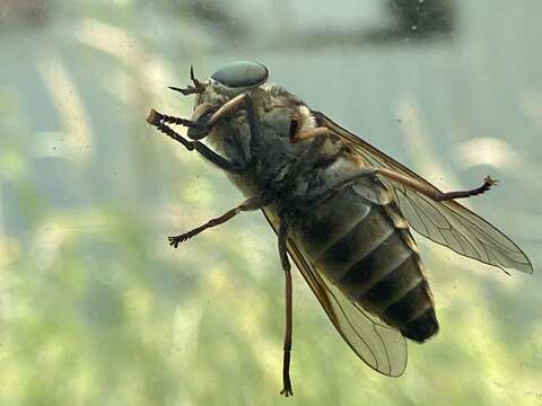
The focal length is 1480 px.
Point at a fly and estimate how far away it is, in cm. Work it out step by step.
Position in the image: (333, 211)
Opposite edges: (191, 76), (435, 316)
Size in pixels = sqrt((435 - 191)**2 + (316 - 76)**2) = 342 px
Real size ~ 2.2 cm
Distance from the camera = focal length * real size / size in pixels = 1480 * 2.2 / 342 = 9.5 cm
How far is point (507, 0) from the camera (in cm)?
13.2
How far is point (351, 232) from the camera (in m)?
0.094
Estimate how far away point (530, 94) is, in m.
0.133
